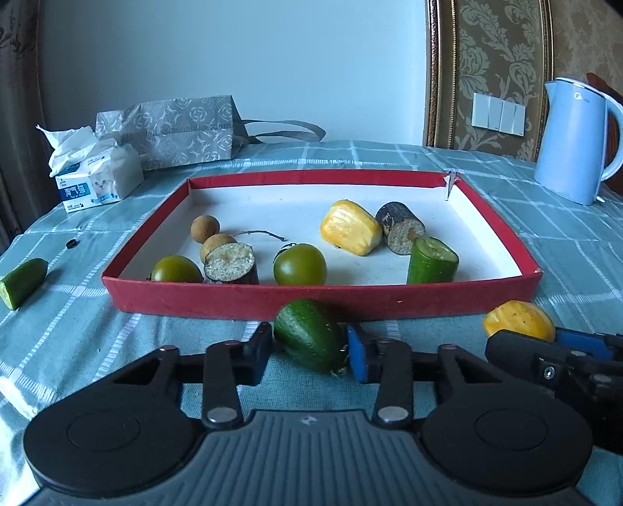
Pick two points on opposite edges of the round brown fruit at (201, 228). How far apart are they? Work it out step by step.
Real span ~ 2.7 cm
Edge pixels: (191, 236), (216, 219)
Span in pixels = sqrt((216 - 191)**2 + (236 - 219)**2) = 30 px
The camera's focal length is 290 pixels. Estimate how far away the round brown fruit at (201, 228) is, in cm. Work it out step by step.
Depth = focal length * real span / span in pixels = 290 * 2.7 / 30 = 26.1 cm
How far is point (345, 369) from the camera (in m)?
0.14
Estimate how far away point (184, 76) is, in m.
0.63
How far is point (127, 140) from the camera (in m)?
0.42
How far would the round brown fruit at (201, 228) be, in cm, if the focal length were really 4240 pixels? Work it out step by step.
Depth = focal length * real span / span in pixels = 4240 * 2.7 / 30 = 381.6 cm
